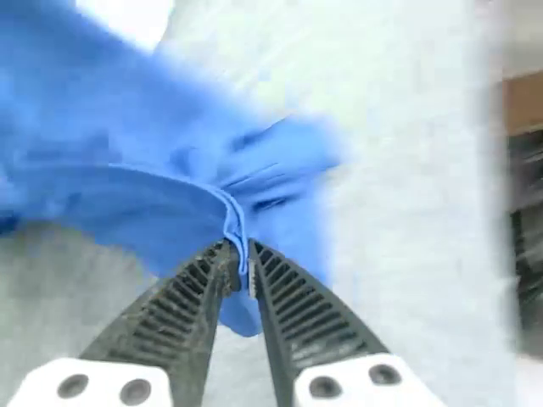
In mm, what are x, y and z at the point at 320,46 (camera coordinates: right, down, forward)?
(40, -115, 290)

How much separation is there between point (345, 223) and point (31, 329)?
0.730ft

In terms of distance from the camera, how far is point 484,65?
0.354 metres

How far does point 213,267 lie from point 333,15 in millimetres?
248

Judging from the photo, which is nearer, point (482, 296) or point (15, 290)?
point (15, 290)

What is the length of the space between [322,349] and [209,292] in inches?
1.43

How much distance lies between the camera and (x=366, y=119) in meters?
0.308

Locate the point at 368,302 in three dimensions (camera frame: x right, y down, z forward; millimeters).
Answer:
(83, 84, 315)

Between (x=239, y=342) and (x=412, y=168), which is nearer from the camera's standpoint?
(x=239, y=342)

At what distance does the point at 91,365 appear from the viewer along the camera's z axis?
7.6 cm

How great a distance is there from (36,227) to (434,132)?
0.309 metres

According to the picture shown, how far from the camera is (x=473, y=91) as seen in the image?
1.145ft

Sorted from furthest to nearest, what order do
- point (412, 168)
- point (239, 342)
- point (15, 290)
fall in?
point (412, 168) > point (239, 342) > point (15, 290)

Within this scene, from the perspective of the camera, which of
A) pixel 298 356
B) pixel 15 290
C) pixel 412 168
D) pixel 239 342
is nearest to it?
pixel 298 356

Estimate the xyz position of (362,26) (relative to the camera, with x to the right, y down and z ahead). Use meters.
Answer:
(0.075, -0.135, 0.304)

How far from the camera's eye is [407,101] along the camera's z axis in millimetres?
322

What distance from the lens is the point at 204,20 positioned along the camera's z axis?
0.258 m

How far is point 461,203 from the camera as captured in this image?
349mm

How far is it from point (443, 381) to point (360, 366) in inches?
13.07

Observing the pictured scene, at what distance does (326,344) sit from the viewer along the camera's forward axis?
8.7cm

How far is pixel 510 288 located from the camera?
0.376 metres

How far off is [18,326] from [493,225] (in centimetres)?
38.7
